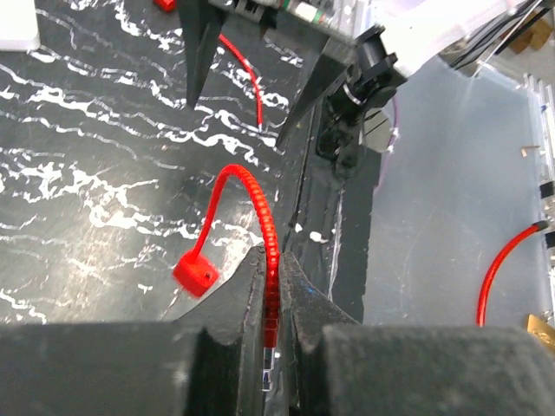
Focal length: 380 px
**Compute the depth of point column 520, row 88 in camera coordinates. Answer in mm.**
Roughly 853 mm.

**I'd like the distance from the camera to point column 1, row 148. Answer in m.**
0.421 m or so.

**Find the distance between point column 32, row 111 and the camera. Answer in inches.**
Roughly 17.6 in from the viewpoint.

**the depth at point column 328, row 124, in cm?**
Somewhere near 60.0 cm.

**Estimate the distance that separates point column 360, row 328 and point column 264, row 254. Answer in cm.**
I get 10.1 cm.

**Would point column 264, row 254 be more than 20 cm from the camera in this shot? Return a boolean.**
False

